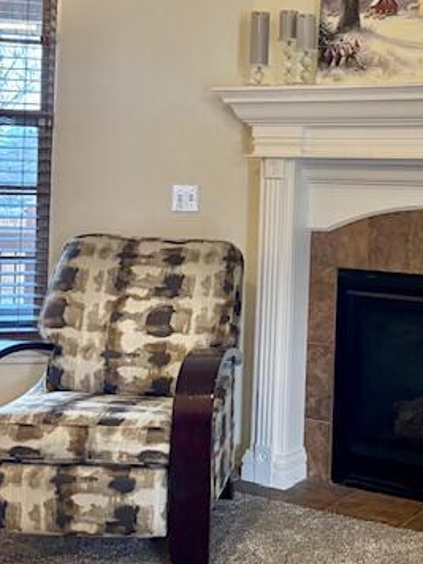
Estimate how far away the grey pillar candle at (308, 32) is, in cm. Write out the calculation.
Edges: (308, 13), (307, 51)
Real size ≈ 14.1 cm
Size in pixels = sqrt((308 - 307)^2 + (51 - 13)^2) = 38 px
Focal length ≈ 850 px
Distance from the camera = focal length * real size / size in pixels = 850 * 14.1 / 38 = 315.4 cm
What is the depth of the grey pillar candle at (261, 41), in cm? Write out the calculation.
Edges: (260, 11), (259, 66)
Real size ≈ 21.0 cm
Size in pixels = sqrt((260 - 259)^2 + (66 - 11)^2) = 55 px
Distance from the camera = focal length * real size / size in pixels = 850 * 21.0 / 55 = 324.5 cm
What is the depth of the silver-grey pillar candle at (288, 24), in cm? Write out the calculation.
Edges: (289, 9), (287, 42)
Real size ≈ 12.4 cm
Size in pixels = sqrt((289 - 287)^2 + (42 - 9)^2) = 33 px
Distance from the camera = focal length * real size / size in pixels = 850 * 12.4 / 33 = 319.4 cm
